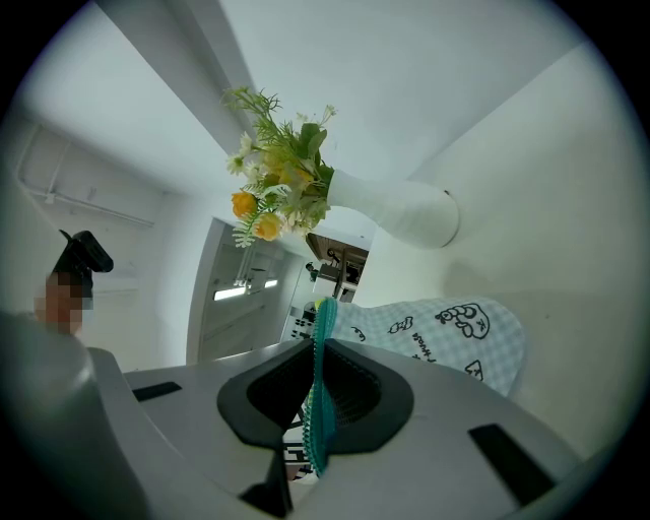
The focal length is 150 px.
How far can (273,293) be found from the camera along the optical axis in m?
4.53

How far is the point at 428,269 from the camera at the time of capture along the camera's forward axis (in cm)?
24.0

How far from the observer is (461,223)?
17.4cm

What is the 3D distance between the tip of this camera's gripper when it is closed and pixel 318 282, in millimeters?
1752

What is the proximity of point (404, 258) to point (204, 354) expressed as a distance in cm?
434.9

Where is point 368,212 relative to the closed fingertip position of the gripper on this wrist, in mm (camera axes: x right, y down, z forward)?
(77, -128, 108)

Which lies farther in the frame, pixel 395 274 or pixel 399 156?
pixel 399 156

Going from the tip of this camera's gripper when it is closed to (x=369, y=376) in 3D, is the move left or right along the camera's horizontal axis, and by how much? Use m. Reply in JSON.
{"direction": "right", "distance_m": 0.030}

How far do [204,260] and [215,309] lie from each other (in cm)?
230.9

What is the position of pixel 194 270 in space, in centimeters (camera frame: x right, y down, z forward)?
(-123.8, 7.3, 125.1)

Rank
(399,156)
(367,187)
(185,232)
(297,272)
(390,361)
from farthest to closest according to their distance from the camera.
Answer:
(297,272), (185,232), (399,156), (367,187), (390,361)

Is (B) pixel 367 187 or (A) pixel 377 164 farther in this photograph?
(A) pixel 377 164

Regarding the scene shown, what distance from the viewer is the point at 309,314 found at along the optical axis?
4444 millimetres

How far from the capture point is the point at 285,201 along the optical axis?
0.17m

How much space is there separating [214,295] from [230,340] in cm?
195.9

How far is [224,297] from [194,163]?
3.00 meters

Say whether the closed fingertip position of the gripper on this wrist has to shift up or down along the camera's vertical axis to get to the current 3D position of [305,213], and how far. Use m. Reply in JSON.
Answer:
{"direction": "up", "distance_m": 0.130}

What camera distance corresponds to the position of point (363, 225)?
1.11 metres

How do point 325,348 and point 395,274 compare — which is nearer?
point 325,348

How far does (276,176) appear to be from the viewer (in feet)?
0.55

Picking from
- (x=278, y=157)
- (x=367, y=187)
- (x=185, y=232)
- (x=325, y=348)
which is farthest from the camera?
(x=185, y=232)

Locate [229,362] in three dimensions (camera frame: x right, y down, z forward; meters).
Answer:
(-0.049, 0.053, 0.067)

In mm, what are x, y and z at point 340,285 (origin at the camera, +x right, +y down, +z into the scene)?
(229, 264, 1751)

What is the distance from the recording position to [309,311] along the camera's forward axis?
443.0 cm

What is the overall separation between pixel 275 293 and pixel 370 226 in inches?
158.29

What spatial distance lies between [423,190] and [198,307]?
196.6 centimetres

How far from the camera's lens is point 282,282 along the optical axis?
14.807 ft
